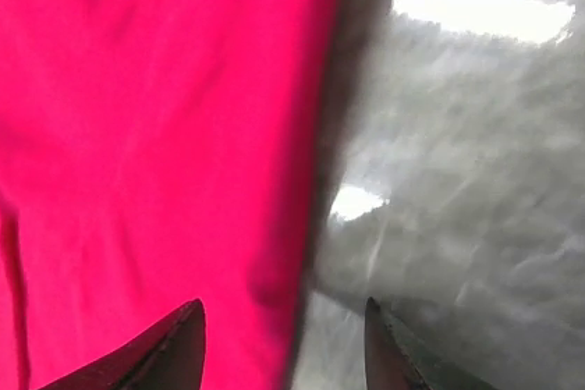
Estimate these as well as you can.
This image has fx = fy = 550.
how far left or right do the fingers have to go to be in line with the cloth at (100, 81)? left: 5.9 cm
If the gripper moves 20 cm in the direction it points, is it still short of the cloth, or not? no
